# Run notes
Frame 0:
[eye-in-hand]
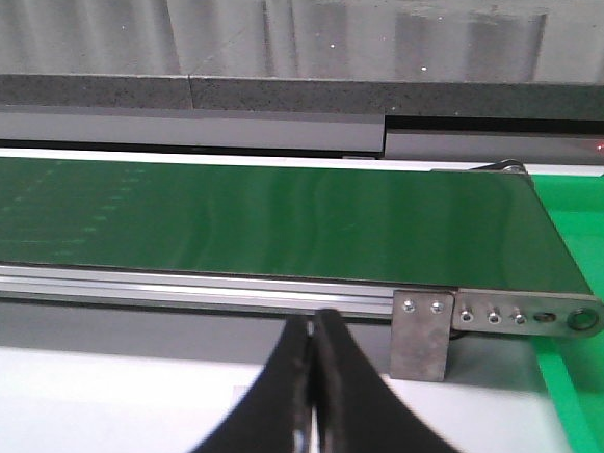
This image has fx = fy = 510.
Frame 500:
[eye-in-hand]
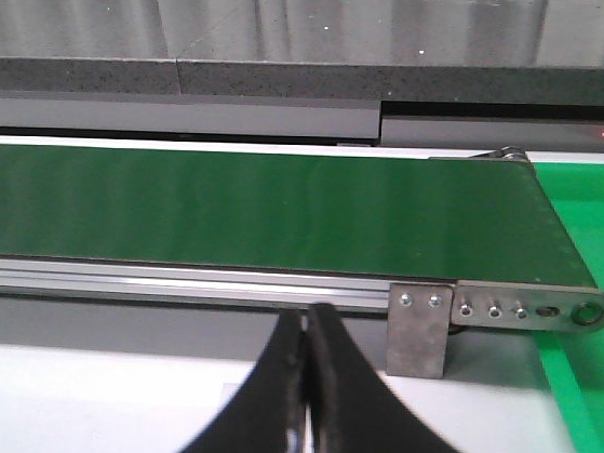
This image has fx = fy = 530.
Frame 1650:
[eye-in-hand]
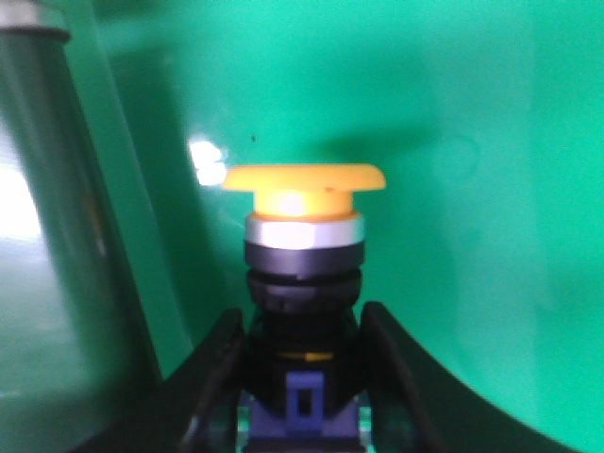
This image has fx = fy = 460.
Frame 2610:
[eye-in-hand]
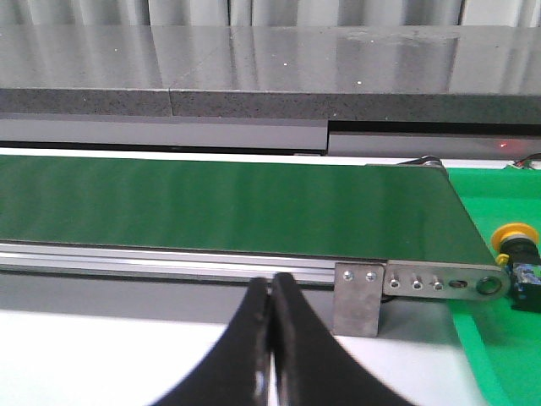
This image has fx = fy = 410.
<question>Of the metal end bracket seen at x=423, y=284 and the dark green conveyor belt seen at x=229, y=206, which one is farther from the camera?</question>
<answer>The dark green conveyor belt.</answer>
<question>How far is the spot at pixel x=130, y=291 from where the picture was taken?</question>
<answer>About 36.9 cm.</answer>
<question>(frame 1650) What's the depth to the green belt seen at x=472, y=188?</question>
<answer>About 14.8 cm.</answer>
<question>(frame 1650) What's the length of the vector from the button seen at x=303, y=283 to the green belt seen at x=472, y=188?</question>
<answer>About 8.0 cm.</answer>
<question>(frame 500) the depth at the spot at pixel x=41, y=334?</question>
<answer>About 36.1 cm.</answer>
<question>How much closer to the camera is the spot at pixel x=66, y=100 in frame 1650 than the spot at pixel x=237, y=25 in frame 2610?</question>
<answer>104.0 cm.</answer>
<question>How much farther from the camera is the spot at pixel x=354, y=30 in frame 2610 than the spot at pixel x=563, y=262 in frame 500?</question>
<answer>73.6 cm.</answer>
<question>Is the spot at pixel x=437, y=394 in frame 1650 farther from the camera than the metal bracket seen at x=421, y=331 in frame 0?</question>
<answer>No.</answer>
